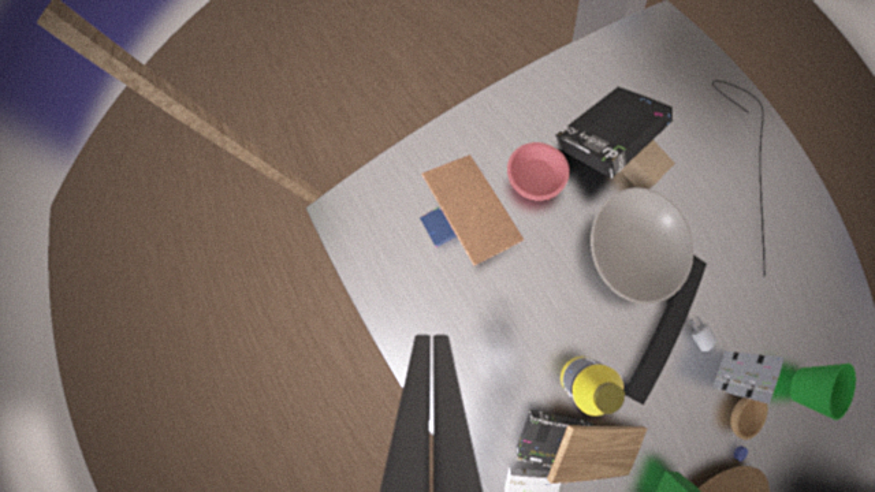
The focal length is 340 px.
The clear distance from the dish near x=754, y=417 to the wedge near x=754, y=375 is 26 millimeters.
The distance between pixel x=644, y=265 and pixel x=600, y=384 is 202 millimeters.
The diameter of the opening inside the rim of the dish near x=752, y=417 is 60 millimeters.
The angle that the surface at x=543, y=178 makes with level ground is 0 degrees.
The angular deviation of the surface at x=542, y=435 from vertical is 90 degrees.
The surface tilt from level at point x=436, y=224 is 0 degrees.
